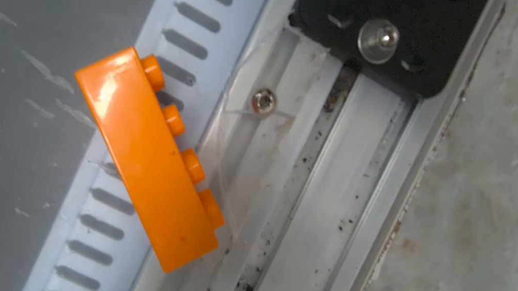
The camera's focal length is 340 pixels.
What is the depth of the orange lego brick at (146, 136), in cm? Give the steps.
Physical size ≈ 6.4 cm
Edge pixels: (110, 56), (200, 256)
Size in pixels = √((200 - 110)² + (256 - 56)²) = 219 px
Depth = focal length × physical size / size in pixels = 340 × 6.4 / 219 = 9.9 cm
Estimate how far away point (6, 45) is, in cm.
13.5
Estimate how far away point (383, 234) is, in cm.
15.8
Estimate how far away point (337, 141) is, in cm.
15.2
